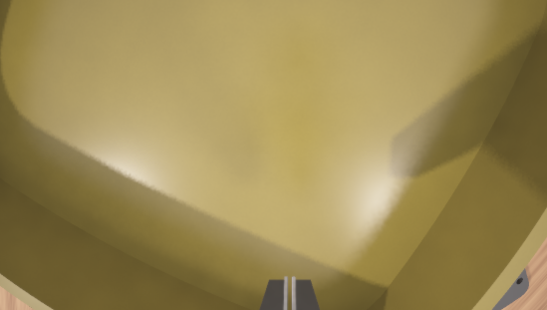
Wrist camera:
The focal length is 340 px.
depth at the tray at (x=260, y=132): 116 millimeters.
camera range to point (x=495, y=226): 86 millimeters.
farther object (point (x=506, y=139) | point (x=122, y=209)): Point (x=122, y=209).
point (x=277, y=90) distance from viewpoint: 111 millimeters.
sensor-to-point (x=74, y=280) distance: 107 millimeters.
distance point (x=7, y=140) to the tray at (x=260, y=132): 119 millimeters.
